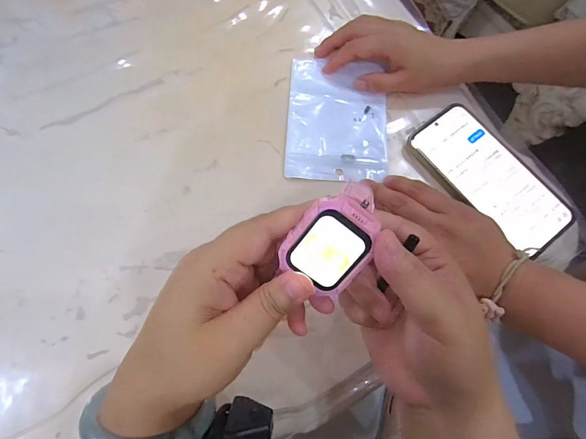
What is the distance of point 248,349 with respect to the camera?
0.177 meters

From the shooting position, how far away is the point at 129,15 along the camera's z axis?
428 millimetres

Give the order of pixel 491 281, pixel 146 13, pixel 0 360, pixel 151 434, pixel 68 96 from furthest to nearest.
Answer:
pixel 146 13 → pixel 68 96 → pixel 0 360 → pixel 491 281 → pixel 151 434

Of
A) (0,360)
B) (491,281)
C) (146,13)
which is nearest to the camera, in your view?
(491,281)

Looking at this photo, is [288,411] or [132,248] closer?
[288,411]

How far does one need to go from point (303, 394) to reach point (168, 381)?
14.4 centimetres

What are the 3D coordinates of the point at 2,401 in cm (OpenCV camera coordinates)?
(-24.0, 15.1, 29.1)

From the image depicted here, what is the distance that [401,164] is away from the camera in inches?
13.48

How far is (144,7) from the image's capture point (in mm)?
430

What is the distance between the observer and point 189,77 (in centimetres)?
39.3

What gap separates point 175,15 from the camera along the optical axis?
42.3cm

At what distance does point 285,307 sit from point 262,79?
290mm

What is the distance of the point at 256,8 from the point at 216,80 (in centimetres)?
11.8

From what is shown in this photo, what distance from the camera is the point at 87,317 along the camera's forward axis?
31.0 cm

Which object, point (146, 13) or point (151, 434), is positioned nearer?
point (151, 434)

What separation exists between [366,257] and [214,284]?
0.268ft

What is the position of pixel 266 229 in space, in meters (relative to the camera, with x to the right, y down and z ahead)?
(-0.014, 0.006, 0.190)

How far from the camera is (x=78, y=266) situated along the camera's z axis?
32.2 centimetres

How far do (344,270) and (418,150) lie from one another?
8.12 inches

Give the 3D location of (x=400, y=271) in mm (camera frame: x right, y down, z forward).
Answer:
(56, 27, 175)

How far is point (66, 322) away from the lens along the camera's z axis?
0.307 meters

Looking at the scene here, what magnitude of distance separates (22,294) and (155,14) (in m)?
0.346

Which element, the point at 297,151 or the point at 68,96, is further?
the point at 68,96
